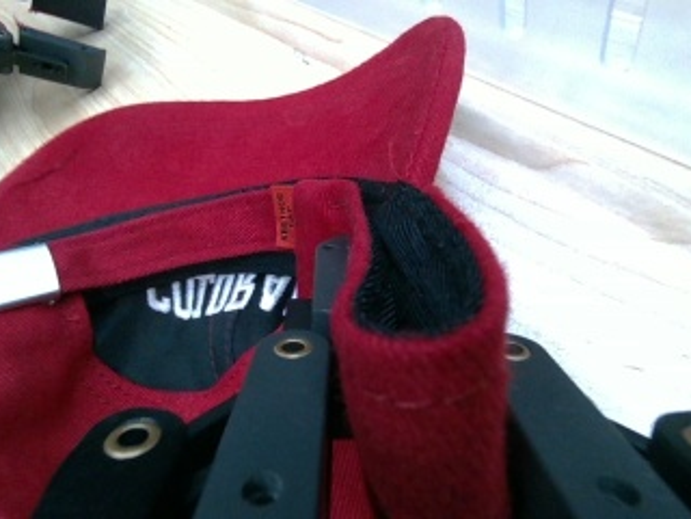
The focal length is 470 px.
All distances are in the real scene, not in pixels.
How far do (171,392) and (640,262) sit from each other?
154 mm

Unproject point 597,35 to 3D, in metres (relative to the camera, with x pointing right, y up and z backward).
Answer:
(0.081, 0.072, -0.151)

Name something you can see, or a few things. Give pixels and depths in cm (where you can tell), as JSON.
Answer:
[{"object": "small metal strap clasp", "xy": [11, 273], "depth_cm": 15.2}, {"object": "tiny orange label", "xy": [281, 219]}]

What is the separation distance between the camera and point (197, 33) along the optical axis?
0.276 meters

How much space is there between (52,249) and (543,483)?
16.3 centimetres

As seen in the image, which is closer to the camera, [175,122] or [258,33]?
[175,122]

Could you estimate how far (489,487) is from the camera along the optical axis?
60 millimetres

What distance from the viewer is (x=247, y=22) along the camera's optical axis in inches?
10.69

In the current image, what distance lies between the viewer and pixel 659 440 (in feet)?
0.202

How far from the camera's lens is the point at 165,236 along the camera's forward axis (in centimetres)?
16.4

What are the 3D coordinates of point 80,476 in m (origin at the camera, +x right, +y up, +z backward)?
(-0.031, -0.025, -0.054)

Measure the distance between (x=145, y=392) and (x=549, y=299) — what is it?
0.133 metres

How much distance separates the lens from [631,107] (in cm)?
16.0

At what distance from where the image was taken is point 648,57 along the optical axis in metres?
0.144

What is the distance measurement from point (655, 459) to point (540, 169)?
0.426ft

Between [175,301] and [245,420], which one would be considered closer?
[245,420]

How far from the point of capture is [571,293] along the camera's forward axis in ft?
0.482

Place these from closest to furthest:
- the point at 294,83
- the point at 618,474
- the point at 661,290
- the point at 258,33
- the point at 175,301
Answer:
the point at 618,474 < the point at 661,290 < the point at 175,301 < the point at 294,83 < the point at 258,33
